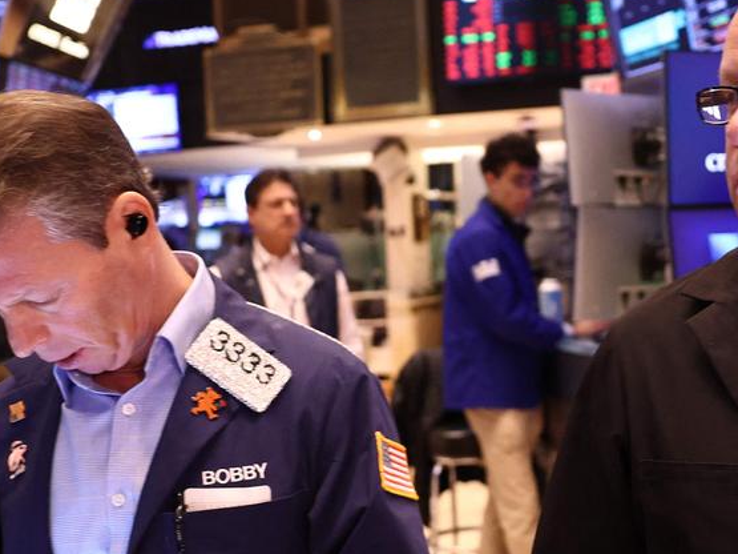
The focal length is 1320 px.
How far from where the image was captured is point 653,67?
184 inches

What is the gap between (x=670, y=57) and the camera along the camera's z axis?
390cm

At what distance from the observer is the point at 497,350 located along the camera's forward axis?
5.16 m

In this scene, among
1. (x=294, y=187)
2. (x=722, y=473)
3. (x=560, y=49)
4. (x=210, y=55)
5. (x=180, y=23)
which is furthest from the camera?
(x=180, y=23)

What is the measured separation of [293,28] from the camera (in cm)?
1094

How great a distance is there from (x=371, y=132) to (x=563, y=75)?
7.68 ft

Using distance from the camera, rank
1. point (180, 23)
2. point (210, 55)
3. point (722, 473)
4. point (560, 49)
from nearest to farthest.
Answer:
point (722, 473) < point (560, 49) < point (210, 55) < point (180, 23)

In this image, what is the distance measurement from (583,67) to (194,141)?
14.9ft

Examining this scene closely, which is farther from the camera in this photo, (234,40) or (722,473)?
(234,40)

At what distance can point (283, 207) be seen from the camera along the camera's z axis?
550 cm

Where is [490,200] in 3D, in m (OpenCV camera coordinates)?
(0.48, -0.31, 5.29)

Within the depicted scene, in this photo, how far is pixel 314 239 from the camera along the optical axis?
6555mm

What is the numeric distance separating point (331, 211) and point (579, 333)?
30.4 ft

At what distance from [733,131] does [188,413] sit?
2.28 feet

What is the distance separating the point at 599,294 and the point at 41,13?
437 cm

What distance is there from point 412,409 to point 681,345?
4.25m

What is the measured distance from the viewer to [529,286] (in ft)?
17.0

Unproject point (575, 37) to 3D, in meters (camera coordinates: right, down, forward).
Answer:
(1.39, -1.61, 8.96)

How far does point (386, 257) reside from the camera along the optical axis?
12047 mm

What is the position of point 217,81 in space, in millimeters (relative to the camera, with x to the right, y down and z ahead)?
(-1220, -1566, 10636)

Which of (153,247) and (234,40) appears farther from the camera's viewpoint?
(234,40)

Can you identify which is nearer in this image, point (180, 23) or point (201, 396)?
point (201, 396)

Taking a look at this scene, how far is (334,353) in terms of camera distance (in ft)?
5.32
